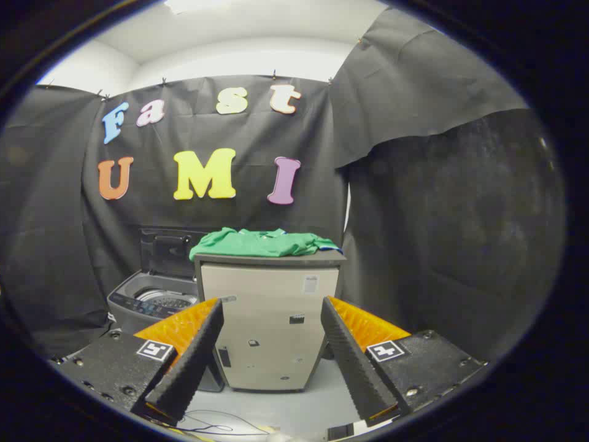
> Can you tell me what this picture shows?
A wide-angle view past two gripper fingers shows a green garment lying on a pale cabinet beside an open top-loading washing machine, with colourful letters on a black curtain behind.
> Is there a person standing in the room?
No, nobody is visible.
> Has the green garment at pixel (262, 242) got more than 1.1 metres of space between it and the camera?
No.
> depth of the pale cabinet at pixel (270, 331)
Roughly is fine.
0.50 metres.
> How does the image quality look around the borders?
The fisheye view bends the scene and fades to dark at the edges and corners.
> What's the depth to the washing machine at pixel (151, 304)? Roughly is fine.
0.48 metres.
